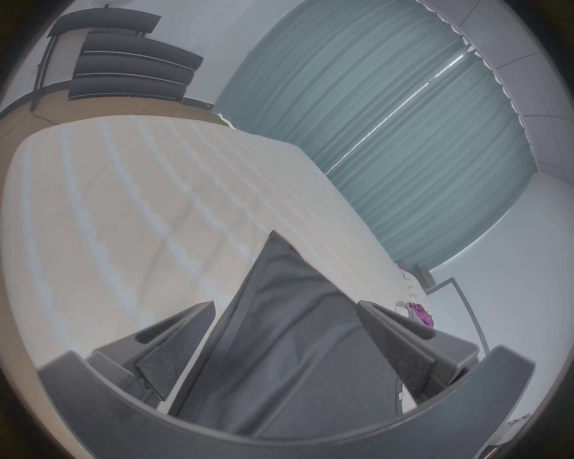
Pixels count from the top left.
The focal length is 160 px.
In this picture, how far from the camera is point (310, 259), in centimeters? Use a full sentence. -> Point (310, 259) sits 34.8 cm from the camera.
Depth to point (321, 248), please. [centimeters] Use a full sentence. -> From where the picture was taken, point (321, 248) is about 41.3 cm away.
From this vantage point, how far off is point (262, 226), in centimeters? Use a full sentence. -> Point (262, 226) lies at roughly 29.9 cm from the camera.
